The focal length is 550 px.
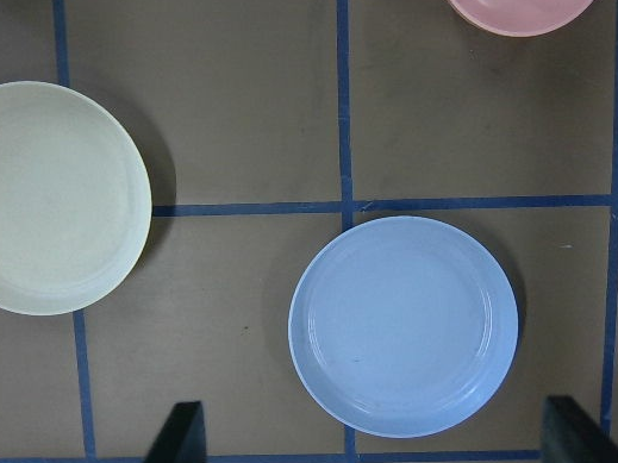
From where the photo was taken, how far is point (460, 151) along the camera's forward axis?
18.97 inches

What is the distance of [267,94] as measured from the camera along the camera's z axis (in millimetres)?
481

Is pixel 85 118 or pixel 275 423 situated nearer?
pixel 85 118

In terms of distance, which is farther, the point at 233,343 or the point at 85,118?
the point at 233,343

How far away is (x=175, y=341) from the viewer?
0.520m

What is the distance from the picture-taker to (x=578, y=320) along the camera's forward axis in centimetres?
50.0

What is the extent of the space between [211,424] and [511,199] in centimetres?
34.6

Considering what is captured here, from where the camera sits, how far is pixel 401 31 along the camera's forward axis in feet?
1.535

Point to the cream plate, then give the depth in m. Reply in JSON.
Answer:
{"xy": [42, 196], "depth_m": 0.498}

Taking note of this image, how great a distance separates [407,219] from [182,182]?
20.1 centimetres

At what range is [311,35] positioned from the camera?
472 millimetres

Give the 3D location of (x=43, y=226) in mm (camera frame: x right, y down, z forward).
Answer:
(-236, -4, 501)

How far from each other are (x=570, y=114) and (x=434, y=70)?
12.6 cm

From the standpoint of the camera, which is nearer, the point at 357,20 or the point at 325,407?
the point at 357,20

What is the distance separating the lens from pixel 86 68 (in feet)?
1.592

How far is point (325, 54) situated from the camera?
47.4 cm

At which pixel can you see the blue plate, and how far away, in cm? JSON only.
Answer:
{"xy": [405, 326], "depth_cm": 50.5}

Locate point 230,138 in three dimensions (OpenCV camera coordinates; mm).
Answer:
(-69, -82, 489)

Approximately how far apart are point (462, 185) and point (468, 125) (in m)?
0.052
